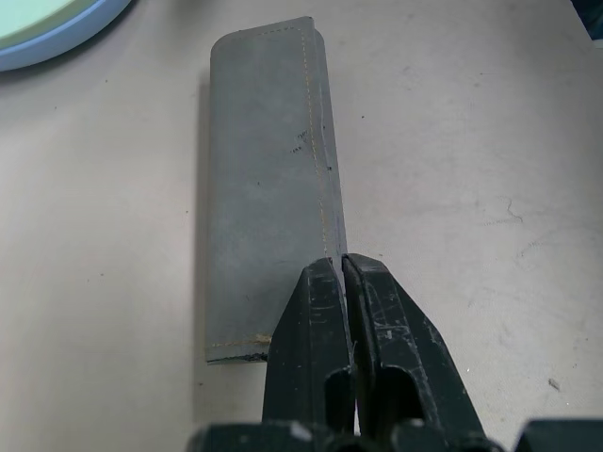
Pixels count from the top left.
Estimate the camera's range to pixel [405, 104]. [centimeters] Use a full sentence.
Looking through the camera, pixel [405, 104] is about 17.8 centimeters away.
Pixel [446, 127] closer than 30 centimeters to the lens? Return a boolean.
true
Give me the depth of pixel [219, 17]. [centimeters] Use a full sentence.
From the viewpoint of this photo, pixel [219, 17] is 20.7 centimeters away.
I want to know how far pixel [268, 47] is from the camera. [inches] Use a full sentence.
The depth of pixel [268, 47] is 5.9 inches.
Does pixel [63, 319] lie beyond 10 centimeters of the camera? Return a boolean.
true
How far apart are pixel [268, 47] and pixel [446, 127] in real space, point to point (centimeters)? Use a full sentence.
distance from pixel [268, 47] to pixel [446, 127] is roughly 8.8 centimeters
